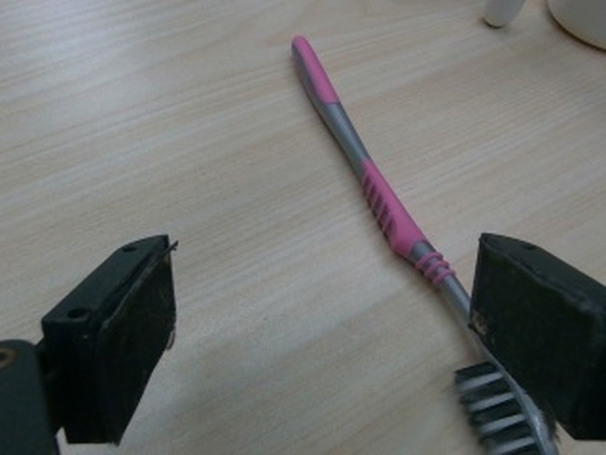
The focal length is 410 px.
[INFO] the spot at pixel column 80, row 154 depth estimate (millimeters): 159
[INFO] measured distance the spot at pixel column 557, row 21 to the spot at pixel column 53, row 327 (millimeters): 269
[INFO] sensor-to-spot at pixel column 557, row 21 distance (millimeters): 223
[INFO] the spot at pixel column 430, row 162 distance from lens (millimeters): 170
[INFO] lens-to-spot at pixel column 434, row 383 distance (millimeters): 126
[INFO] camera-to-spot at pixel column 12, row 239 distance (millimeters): 138
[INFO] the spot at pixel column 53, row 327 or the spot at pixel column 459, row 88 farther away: spot at pixel column 459, row 88
